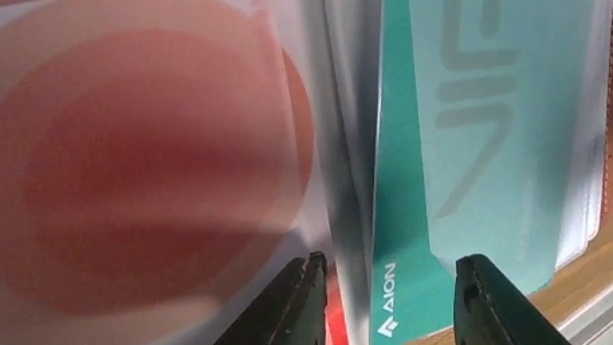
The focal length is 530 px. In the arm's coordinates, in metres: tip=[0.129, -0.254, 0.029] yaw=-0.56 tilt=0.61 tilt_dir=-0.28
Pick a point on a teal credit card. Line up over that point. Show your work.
Teal credit card: at (487, 20)
Where the gripper would land: (357, 260)
Error right in the picture: about 0.029 m
Error up in the picture: about 0.046 m
Picture right, in the arm's axes = (cos(yaw), sin(yaw)) = (cos(-0.56), sin(-0.56)) = (0.847, -0.531)
Picture up, in the arm's axes = (-sin(yaw), cos(yaw)) = (0.531, 0.847)
Move = error right * picture right + error up * picture up = 0.029 * (0.847, -0.531) + 0.046 * (0.531, 0.847) = (0.049, 0.024) m
Target = tip + move = (0.129, -0.254) + (0.049, 0.024) = (0.178, -0.230) m
Length of the move = sqrt(0.049^2 + 0.024^2) = 0.055 m
Lined up to begin with (within 0.02 m)? 0.055 >= 0.02, so no
